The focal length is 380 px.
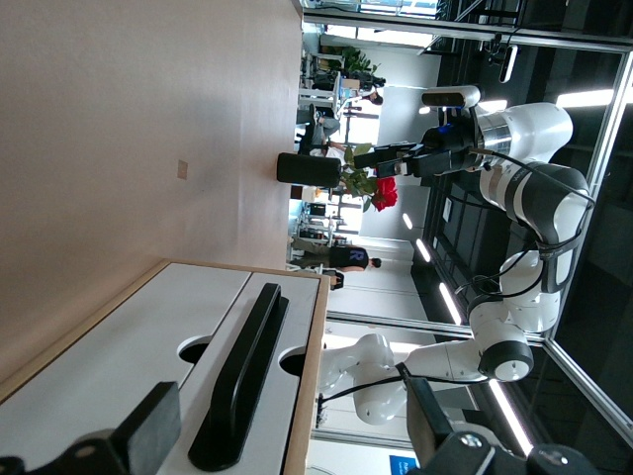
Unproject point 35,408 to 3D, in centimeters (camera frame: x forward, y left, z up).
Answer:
(24.2, 18.1, -10.6)

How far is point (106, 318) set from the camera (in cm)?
34.3

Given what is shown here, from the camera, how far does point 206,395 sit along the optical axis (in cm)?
26.0

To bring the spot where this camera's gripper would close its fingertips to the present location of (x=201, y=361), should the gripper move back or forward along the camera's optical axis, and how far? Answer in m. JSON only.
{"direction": "forward", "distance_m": 0.131}

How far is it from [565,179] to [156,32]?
0.57 meters

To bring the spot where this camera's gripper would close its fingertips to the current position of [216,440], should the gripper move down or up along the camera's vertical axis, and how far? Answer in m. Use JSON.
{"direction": "down", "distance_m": 0.054}

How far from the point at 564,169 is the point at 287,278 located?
44.5cm

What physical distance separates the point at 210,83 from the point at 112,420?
1.552ft

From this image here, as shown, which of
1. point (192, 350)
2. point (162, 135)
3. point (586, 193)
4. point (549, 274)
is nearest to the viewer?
point (192, 350)

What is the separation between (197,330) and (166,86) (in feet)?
0.92

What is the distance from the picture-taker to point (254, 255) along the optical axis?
3.325ft

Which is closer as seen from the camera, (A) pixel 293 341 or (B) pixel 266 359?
(B) pixel 266 359

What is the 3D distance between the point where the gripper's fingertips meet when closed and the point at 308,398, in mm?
109

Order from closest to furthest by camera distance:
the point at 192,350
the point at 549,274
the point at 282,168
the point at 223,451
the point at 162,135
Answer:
the point at 223,451 < the point at 192,350 < the point at 162,135 < the point at 549,274 < the point at 282,168

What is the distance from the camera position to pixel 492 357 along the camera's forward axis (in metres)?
0.76

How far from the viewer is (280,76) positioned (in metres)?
1.09

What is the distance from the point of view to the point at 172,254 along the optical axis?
1.633ft

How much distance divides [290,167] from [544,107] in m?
0.71

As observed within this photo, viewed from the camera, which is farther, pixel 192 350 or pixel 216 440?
pixel 192 350

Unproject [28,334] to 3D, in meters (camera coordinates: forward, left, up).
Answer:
(0.273, 0.209, -0.067)

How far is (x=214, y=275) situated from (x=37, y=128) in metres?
0.23

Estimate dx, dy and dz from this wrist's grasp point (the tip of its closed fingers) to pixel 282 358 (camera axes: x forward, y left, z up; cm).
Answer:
(15.0, 2.0, -3.4)

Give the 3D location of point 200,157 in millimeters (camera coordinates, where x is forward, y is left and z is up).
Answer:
(553, 173, 121)

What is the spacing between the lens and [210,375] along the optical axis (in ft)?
0.92

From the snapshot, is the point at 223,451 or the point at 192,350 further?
the point at 192,350

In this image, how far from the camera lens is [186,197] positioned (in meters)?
0.52

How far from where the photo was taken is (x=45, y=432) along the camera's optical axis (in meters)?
0.23
